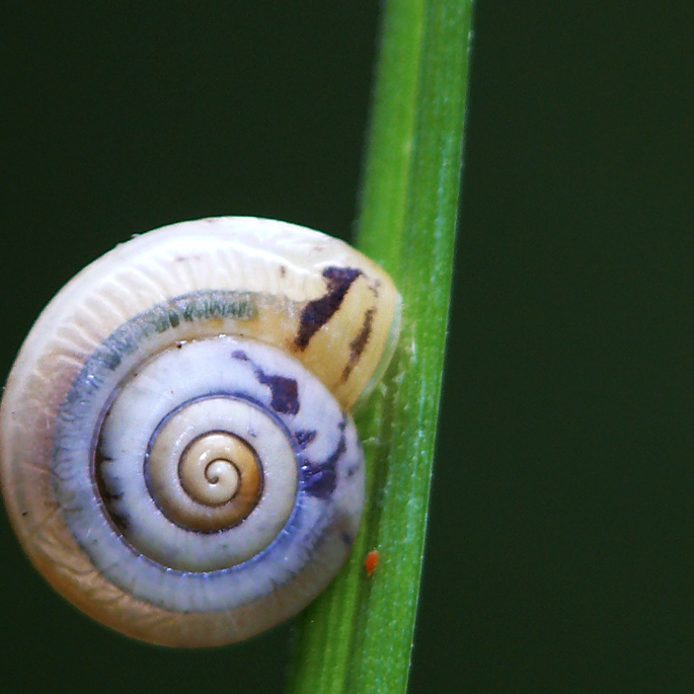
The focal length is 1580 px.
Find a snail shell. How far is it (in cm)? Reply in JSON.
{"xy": [196, 428], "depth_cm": 3.7}
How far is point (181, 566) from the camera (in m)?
0.037
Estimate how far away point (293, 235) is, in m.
0.038
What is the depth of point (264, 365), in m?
0.037
